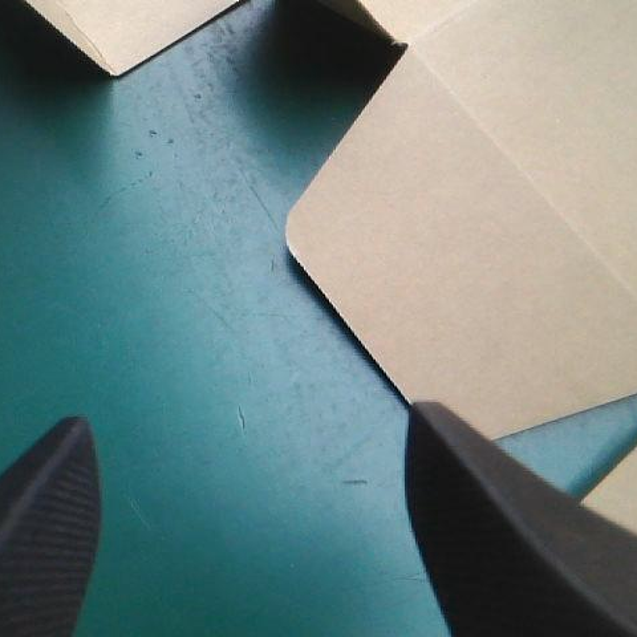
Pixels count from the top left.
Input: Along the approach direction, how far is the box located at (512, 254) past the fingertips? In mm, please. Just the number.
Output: 169
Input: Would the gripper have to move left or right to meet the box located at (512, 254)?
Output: right
